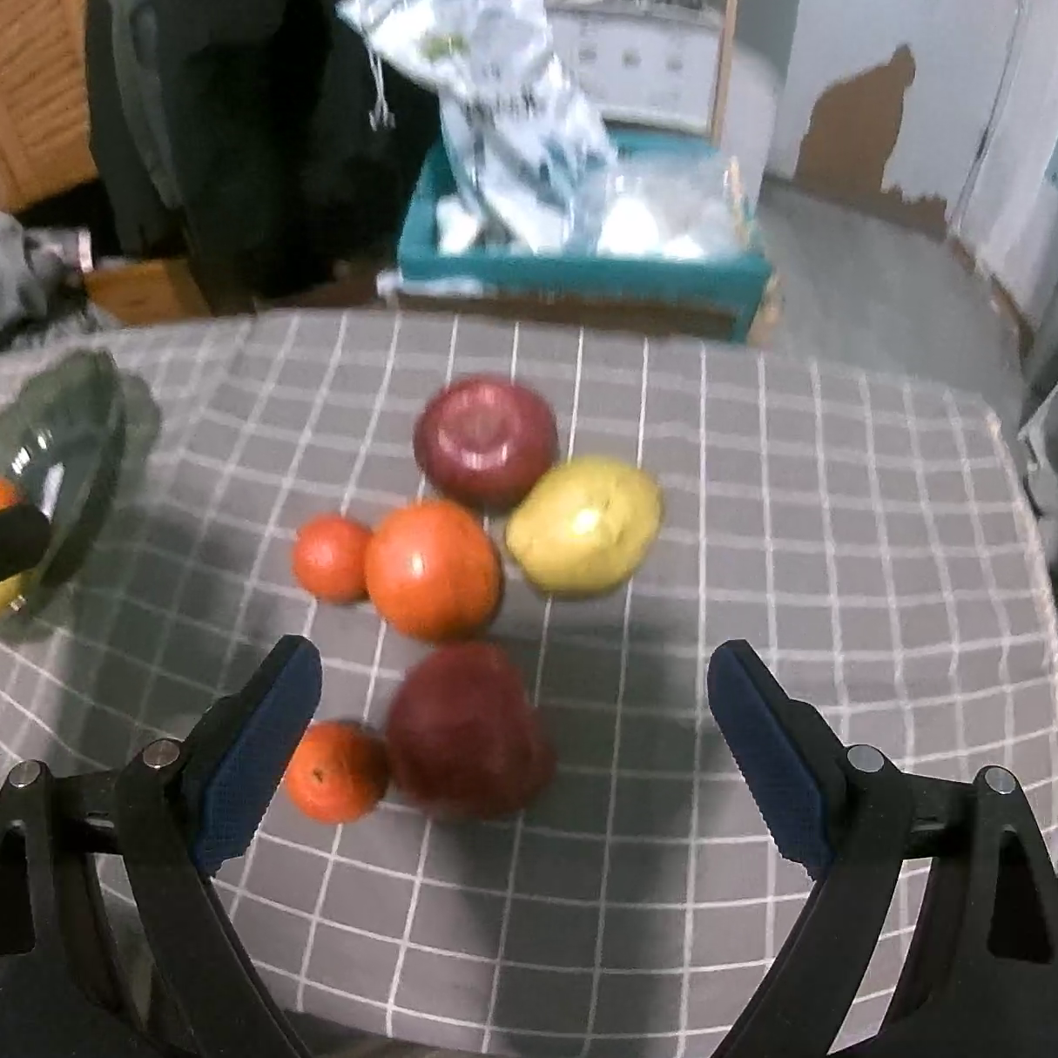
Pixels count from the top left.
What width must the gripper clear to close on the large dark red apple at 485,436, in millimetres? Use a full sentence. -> The real width of the large dark red apple at 485,436 is roughly 64 millimetres.
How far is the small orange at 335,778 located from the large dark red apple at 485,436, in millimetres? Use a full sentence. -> The vector from the small orange at 335,778 to the large dark red apple at 485,436 has a length of 165 millimetres.
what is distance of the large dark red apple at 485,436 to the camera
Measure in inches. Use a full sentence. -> The camera is separated from the large dark red apple at 485,436 by 9.9 inches.
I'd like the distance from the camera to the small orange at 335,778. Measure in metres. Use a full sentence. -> Along the camera's viewing axis, the small orange at 335,778 is 0.186 metres out.
